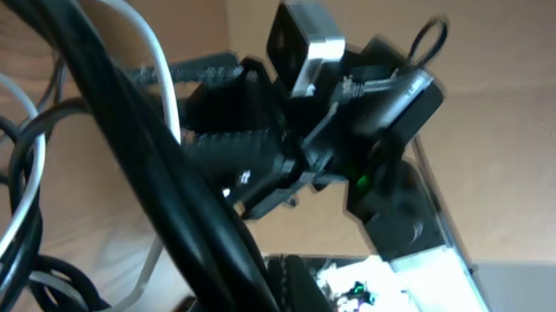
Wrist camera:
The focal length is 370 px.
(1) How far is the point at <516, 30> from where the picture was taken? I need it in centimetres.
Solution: 79.4 cm
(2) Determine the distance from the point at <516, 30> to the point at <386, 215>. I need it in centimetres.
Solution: 72.7 cm
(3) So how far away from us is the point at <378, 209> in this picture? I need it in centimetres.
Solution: 28.9 cm
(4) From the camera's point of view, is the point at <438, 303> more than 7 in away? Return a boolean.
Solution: true
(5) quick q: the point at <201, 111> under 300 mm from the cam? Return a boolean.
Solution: true
